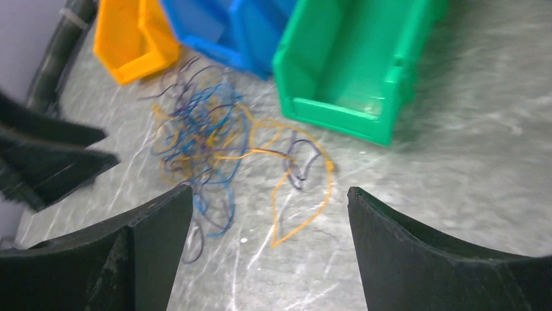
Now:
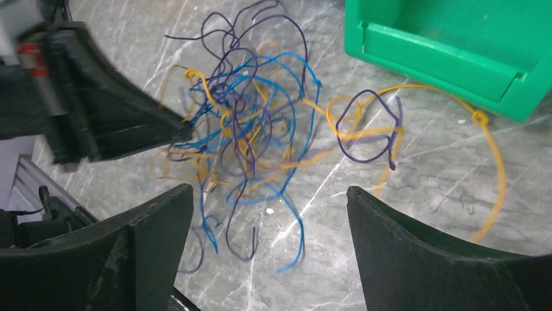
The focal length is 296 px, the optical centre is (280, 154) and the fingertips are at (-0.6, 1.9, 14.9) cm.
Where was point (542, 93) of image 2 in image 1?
[388, 126]
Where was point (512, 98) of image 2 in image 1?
[376, 132]
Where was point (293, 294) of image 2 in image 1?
[269, 304]
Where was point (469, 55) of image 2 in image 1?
[353, 111]
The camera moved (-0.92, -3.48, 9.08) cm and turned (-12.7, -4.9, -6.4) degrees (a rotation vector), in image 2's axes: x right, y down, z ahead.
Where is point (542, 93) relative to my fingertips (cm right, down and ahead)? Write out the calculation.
Match in image 1: (388, 126)
Lens distortion: small
With the camera's turn undone = (388, 126) rotated by (12.7, 4.9, 6.4) degrees = (430, 70)
Parallax in x = 430 - 542 = -112 px
Pixels from centre = 430 - 280 = 150 px
Depth = (focal length × move right - pixels from centre × move ahead) / parallax = (296 × (-0.92) - 150 × 9.08) / (-112) = (-272.32 - 1362) / (-112) = -1634.32 / (-112) = 14.6 cm
Right of the camera ≈ 13.1 cm
Down from the camera ≈ -3.0 cm
Offset = (right, down, depth) - fingertips = (13.1, -3.0, 14.6) - (-0.6, 1.9, 14.9) = (13.7, -4.9, -0.3) cm
Between the fingers? no
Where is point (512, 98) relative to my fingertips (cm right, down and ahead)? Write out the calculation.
Match in image 1: (376, 132)
Lens distortion: small
With the camera's turn undone = (376, 132) rotated by (12.7, 4.9, 6.4) degrees = (415, 75)
Parallax in x = 415 - 512 = -97 px
Pixels from centre = 415 - 280 = 135 px
Depth = (focal length × move right - pixels from centre × move ahead) / parallax = (296 × (-0.92) - 135 × 9.08) / (-97) = (-272.32 - 1225.8) / (-97) = -1498.12 / (-97) = 15.4 cm
Right of the camera ≈ 12.2 cm
Down from the camera ≈ -2.9 cm
Offset = (right, down, depth) - fingertips = (12.2, -2.9, 15.4) - (-0.6, 1.9, 14.9) = (12.8, -4.8, 0.5) cm
Between the fingers? no
